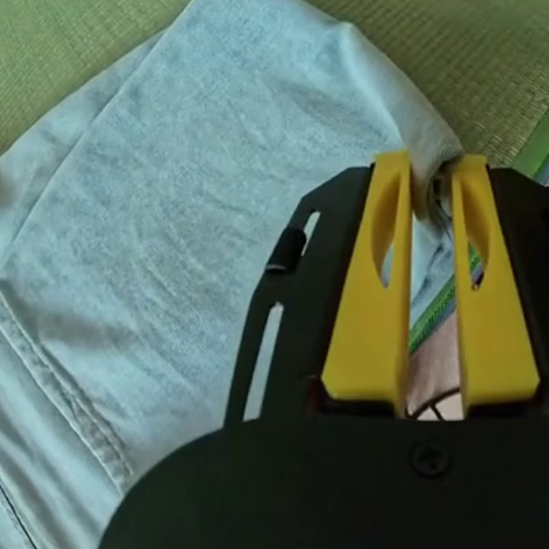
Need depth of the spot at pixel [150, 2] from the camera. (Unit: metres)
Somewhere near 0.221 metres.
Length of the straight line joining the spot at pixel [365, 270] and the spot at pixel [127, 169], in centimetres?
Roughly 16.3 centimetres.
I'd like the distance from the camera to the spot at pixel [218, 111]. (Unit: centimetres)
Approximately 19.5 centimetres.
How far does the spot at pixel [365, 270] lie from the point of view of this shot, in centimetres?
The camera is 8.4 centimetres from the spot at pixel [365, 270].
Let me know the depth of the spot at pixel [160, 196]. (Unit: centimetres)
Roughly 19.7 centimetres.
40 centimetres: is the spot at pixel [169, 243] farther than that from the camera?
no
